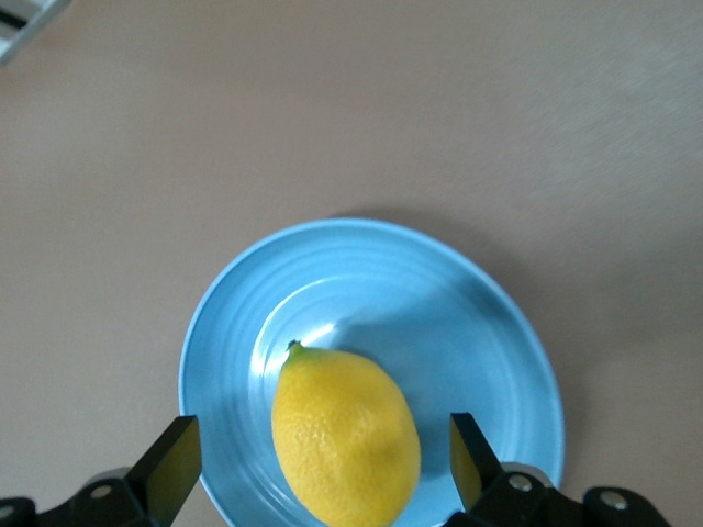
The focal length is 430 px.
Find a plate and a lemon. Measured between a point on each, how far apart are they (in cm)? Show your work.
Plate: at (472, 331), depth ≈ 19.6 cm
Lemon: at (346, 434), depth ≈ 16.7 cm
Gap in the image plane ≈ 6.8 cm
Depth gap = 19.6 - 16.7 = 2.9 cm
Straight-line distance = √(gap in the image plane² + depth gap²) = √(6.8² + 2.9²) = 7.4 cm
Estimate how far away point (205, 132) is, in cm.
24.4
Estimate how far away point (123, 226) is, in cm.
27.0
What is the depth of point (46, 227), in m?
0.292
